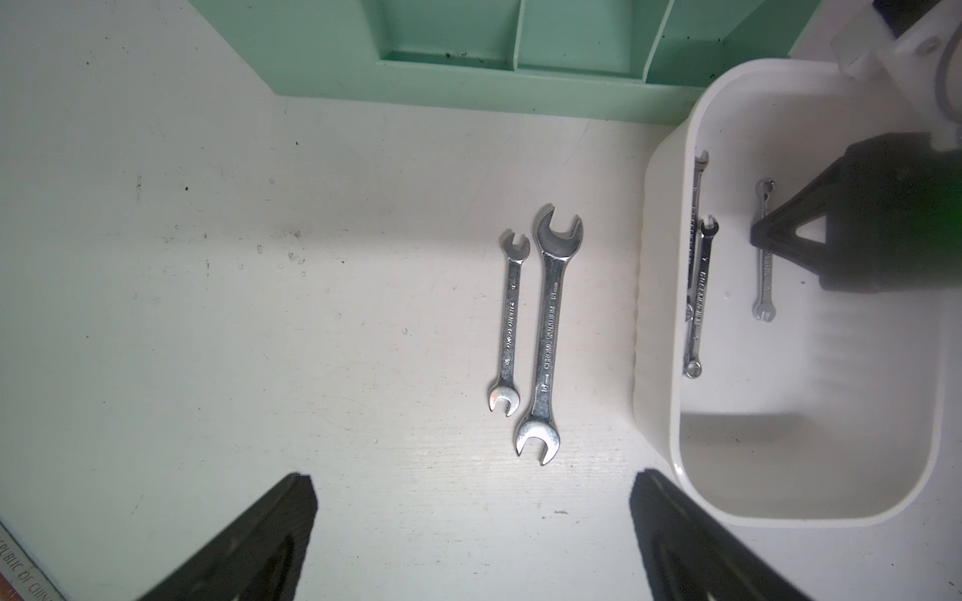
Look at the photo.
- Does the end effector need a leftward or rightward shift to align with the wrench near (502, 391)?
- Right
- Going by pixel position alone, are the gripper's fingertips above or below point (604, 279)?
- Below
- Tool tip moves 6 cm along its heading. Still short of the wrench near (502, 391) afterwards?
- Yes
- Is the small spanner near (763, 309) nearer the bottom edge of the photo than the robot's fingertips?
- No
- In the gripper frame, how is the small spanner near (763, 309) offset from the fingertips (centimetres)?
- 22 cm to the right / 3 cm down / 16 cm forward
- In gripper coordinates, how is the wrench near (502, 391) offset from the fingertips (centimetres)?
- 2 cm to the right / 8 cm down / 13 cm forward
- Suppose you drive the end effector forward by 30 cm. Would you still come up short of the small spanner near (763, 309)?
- No
